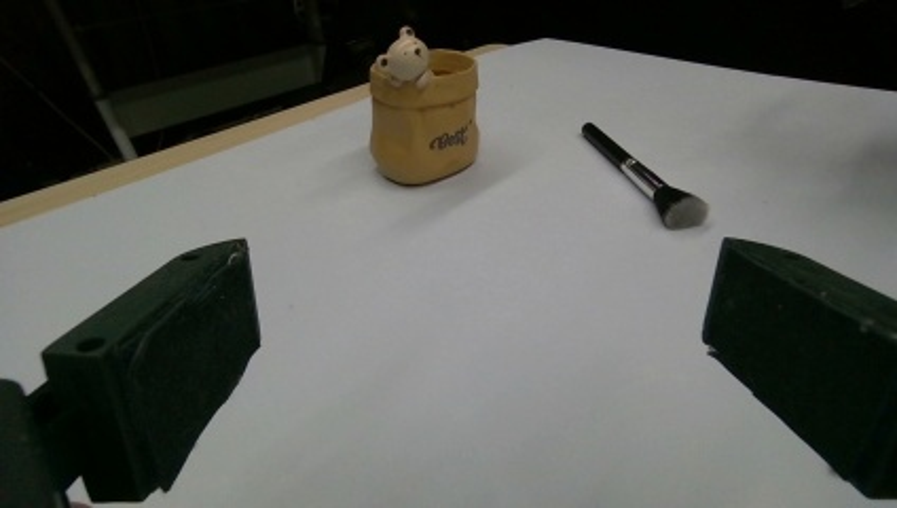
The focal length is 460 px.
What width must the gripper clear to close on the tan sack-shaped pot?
~72 mm
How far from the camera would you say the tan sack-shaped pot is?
~311 mm
